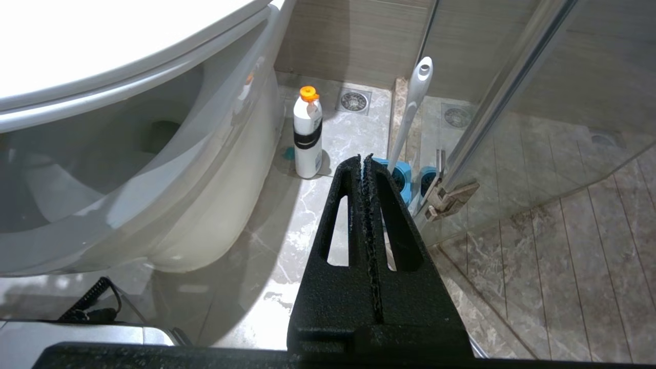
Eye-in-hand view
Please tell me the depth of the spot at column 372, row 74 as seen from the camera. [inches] 36.7 inches
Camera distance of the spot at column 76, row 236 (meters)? 0.309 meters
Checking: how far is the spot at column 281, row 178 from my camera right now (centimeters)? 79.7 centimeters
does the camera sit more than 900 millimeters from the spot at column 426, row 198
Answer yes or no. no
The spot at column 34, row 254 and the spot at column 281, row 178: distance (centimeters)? 52.5 centimeters
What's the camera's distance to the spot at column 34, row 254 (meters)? 0.303 meters
